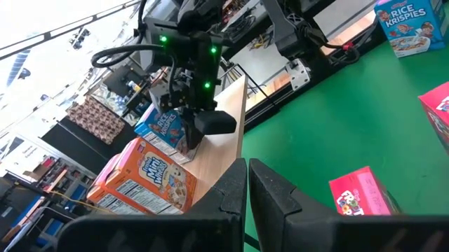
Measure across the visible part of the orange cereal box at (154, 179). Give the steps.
True size ~ 8.0 cm
Endpoints: (140, 205), (168, 157)
Size in the image = sqrt((168 - 140)**2 + (205 - 157)**2) = 56 px
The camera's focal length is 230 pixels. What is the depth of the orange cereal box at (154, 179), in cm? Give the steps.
Distance from the camera = focal length * true size / size in the image = 230 * 8.0 / 56 = 32.9 cm
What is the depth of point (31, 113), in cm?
422.6
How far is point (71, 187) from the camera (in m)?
4.12
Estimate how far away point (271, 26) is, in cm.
93.9
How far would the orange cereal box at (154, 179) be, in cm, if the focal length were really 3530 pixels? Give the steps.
Distance from the camera = focal length * true size / size in the image = 3530 * 8.0 / 56 = 504.3 cm
